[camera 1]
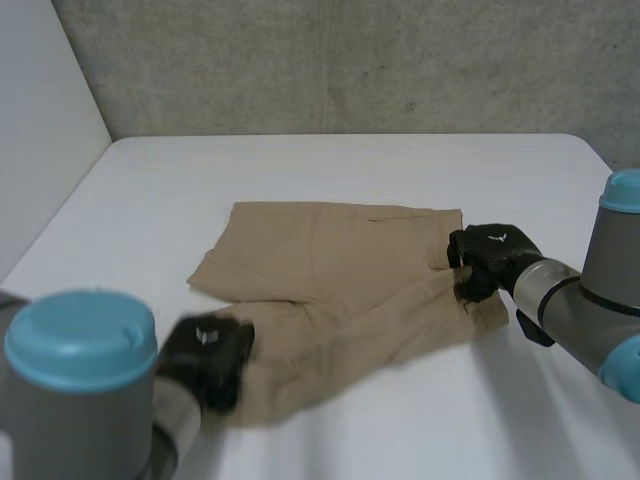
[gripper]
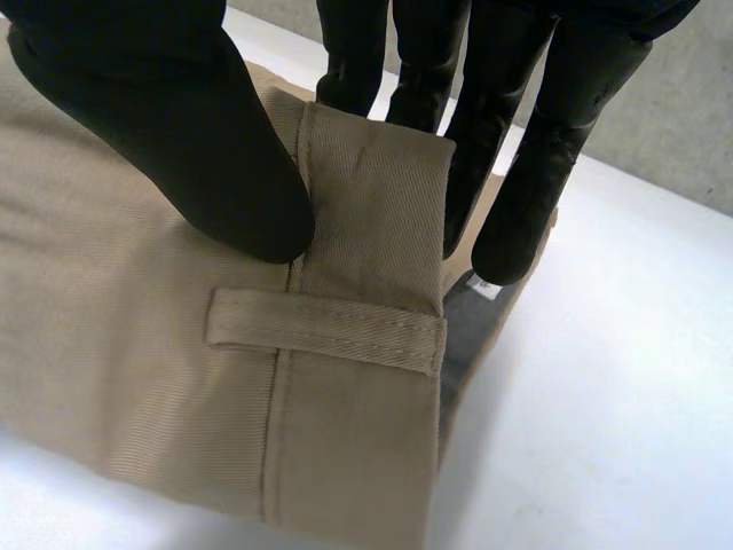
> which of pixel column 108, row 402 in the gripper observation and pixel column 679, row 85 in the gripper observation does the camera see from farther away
That's pixel column 679, row 85 in the gripper observation.
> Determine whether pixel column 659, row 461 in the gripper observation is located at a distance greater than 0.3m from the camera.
no
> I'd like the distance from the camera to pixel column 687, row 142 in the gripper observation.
Close to 0.537m.
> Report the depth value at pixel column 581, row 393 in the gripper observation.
It's roughly 0.206m from the lens.
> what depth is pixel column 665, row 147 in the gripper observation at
Somewhere near 0.550m.
